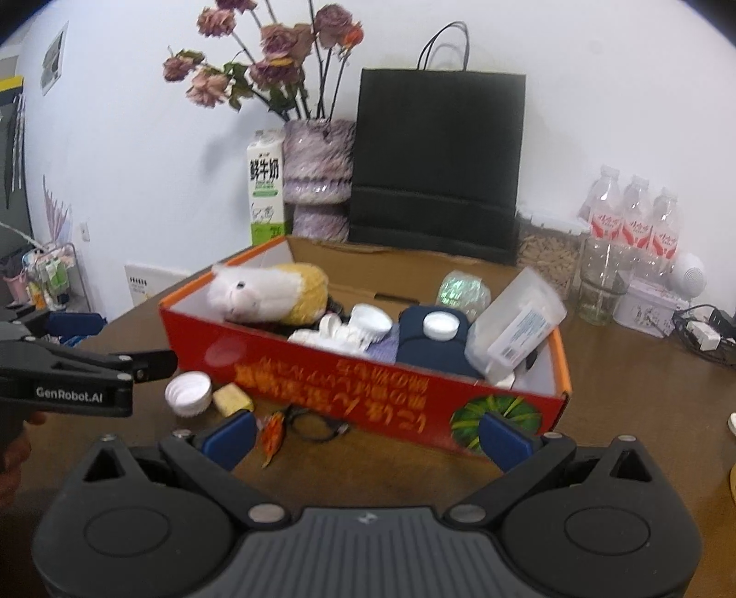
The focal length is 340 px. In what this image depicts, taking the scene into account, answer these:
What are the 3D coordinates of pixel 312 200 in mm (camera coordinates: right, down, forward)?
(-93, -216, 528)

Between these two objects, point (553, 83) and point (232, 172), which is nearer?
point (553, 83)

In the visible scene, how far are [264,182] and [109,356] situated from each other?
0.52m

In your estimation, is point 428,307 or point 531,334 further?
point 428,307

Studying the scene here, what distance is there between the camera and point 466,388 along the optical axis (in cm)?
19.5

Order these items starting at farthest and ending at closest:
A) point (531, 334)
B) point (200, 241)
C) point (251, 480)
point (200, 241), point (531, 334), point (251, 480)

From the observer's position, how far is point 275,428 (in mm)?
231

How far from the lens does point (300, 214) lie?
0.57m

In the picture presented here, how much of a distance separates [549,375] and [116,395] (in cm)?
26.0

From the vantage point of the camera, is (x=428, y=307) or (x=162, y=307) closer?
(x=162, y=307)

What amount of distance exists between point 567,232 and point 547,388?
310 mm

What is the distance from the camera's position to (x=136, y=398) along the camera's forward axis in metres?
0.26

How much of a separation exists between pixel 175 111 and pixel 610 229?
1.03 metres

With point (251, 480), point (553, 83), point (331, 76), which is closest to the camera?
point (251, 480)

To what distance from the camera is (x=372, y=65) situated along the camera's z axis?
0.48 metres

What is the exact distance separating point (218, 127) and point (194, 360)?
0.67 meters

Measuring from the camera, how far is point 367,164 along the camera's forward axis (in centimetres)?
48.2

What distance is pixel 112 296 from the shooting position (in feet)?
3.97

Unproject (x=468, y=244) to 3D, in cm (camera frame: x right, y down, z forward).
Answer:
(14.6, -13.0, 48.1)

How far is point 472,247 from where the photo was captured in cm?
48.0

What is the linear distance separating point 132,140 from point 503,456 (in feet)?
4.03

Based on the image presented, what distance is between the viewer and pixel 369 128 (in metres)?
0.45

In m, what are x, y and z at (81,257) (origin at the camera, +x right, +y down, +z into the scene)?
(-1.412, -0.367, 1.206)
